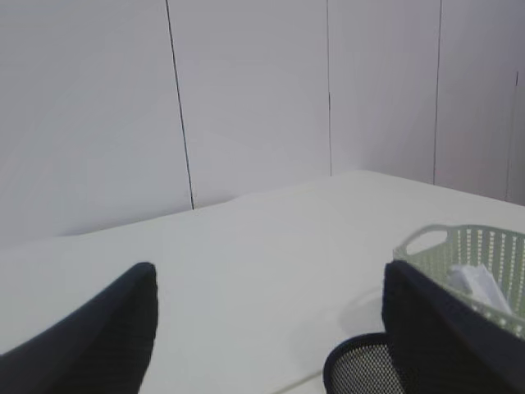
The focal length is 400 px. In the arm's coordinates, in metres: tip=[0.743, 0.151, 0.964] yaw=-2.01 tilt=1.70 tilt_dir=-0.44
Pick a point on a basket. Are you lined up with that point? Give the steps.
Basket: at (495, 248)
Going straight down, the gripper lands: below the picture
Gap right in the picture ≈ 0.253 m
Gap up in the picture ≈ 0.324 m
Picture right, in the arm's axes = (cos(yaw), sin(yaw)) = (cos(-2.01), sin(-2.01)) = (-0.425, -0.905)
Picture up, in the arm's axes = (-sin(yaw), cos(yaw)) = (0.905, -0.425)
Move = gap right × picture right + gap up × picture up = 0.253 × (-0.425, -0.905) + 0.324 × (0.905, -0.425) = (0.186, -0.367) m
Goal = tip + move = (0.743, 0.151) + (0.186, -0.367) = (0.929, -0.216) m
Distance to move = √(0.186² + (-0.367)²) = 0.411 m
Lined up (within 0.02 m)? 0.411 ≥ 0.02, so no
